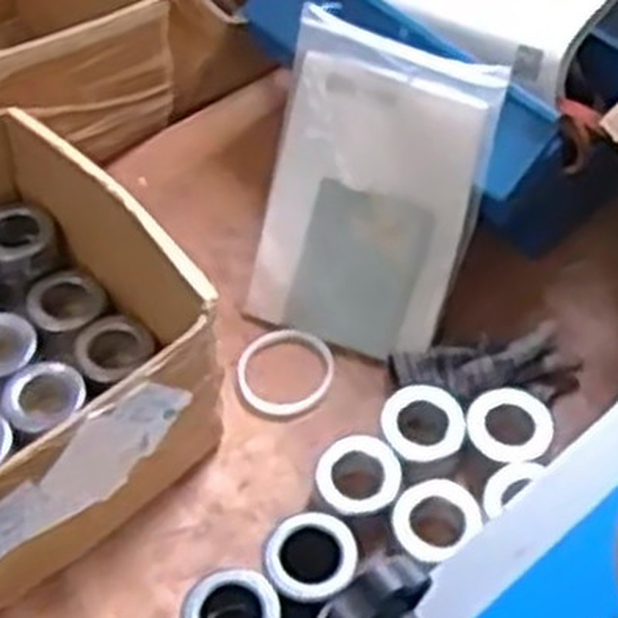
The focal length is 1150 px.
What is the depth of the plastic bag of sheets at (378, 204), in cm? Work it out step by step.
Edge pixels: (407, 45), (331, 344)
Physical span ≈ 27.2 cm
Span in pixels = √((407 − 331)² + (344 − 45)²) = 309 px
Depth = focal length × physical span ÷ span in pixels = 1150 × 27.2 ÷ 309 = 101.2 cm
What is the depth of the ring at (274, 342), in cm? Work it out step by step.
Edge pixels: (235, 375), (335, 375)
Physical span ≈ 8.9 cm
Span in pixels = 335 − 235 = 100 px
Depth = focal length × physical span ÷ span in pixels = 1150 × 8.9 ÷ 100 = 102.3 cm
